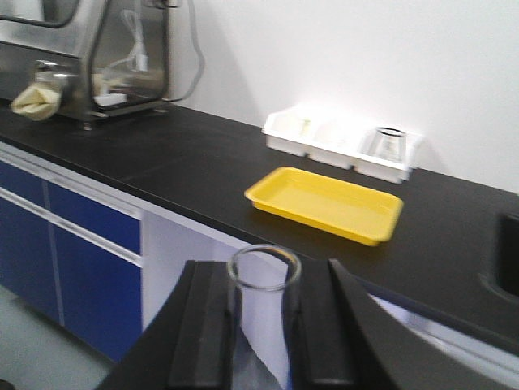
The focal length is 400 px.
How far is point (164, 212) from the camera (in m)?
0.95
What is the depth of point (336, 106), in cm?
144.7
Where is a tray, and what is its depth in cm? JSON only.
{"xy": [361, 214], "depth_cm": 97.9}
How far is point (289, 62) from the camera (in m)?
1.49
